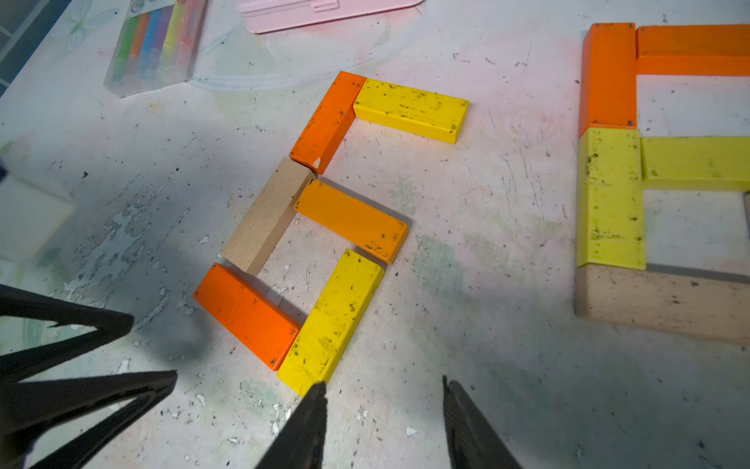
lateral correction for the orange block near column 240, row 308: left
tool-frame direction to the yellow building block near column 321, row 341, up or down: down
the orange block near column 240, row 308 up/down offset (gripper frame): 1.4 inches down
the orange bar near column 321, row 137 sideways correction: 1.9 inches left
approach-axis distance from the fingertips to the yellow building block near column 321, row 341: 2.5 inches
